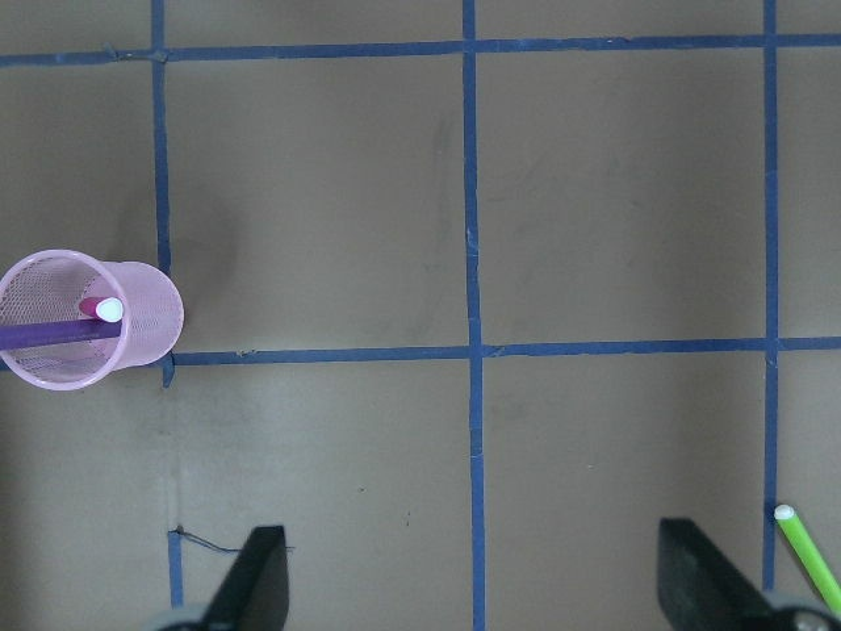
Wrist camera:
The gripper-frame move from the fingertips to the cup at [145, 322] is 200 millimeters left, 25 millimeters up and 255 millimeters forward.
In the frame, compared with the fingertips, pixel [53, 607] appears lower.
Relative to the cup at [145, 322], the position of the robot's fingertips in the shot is lower.
